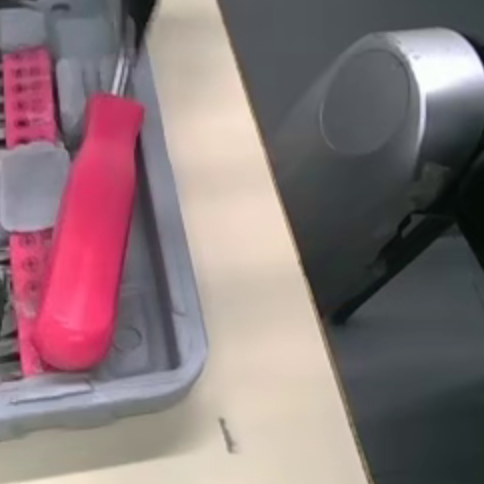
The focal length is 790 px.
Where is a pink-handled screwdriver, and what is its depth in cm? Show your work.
Pixel: (93, 233)
Edges: (63, 200), (131, 215)
Span in the image = √((131 − 63)² + (215 − 200)²) = 70 px
Actual span ≈ 2.0 cm
Depth = focal length × actual span / span in the image = 790 × 2.0 / 70 = 22.6 cm
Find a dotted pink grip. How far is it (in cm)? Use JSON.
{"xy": [25, 69], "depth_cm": 26.7}
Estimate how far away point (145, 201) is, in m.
0.24
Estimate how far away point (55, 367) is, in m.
0.21
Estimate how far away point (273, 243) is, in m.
0.26
